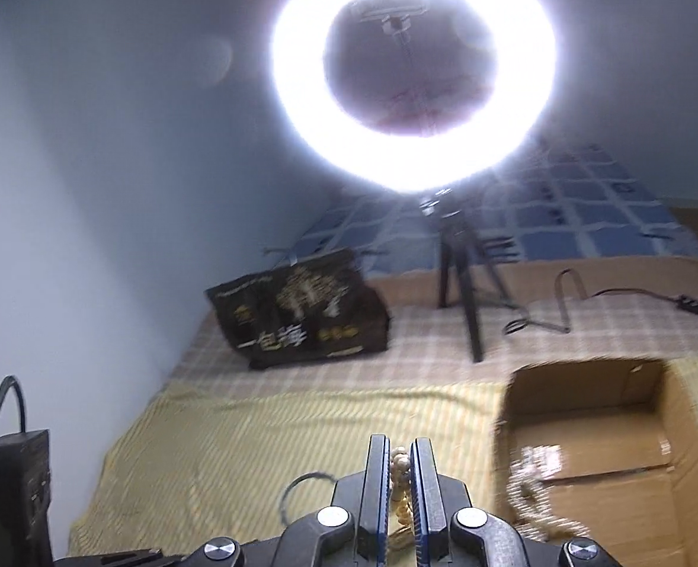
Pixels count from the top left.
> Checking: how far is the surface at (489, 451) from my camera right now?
About 11.8 inches.
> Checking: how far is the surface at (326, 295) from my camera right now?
About 18.5 inches.
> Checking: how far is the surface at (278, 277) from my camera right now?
About 18.5 inches.
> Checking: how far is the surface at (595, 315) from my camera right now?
About 15.8 inches.
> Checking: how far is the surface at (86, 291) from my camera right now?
About 19.7 inches.
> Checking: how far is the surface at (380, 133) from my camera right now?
About 14.3 inches.
